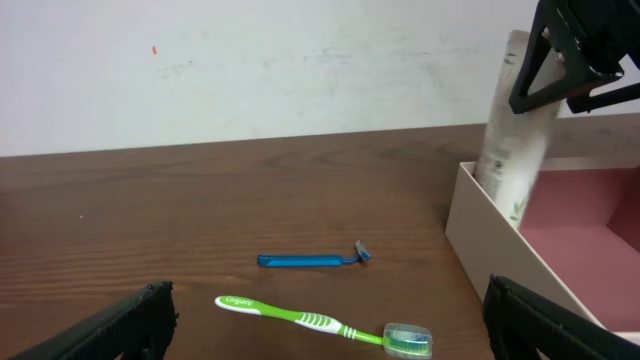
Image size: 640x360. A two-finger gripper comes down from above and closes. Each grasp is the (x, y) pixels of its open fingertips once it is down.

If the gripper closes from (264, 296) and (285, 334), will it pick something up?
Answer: No

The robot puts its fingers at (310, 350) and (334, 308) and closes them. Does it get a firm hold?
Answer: Yes

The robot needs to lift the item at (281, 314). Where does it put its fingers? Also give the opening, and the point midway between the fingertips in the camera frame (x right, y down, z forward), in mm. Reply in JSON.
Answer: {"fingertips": [[291, 334], [299, 307]], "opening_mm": 26, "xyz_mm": [-23, 120, 277]}

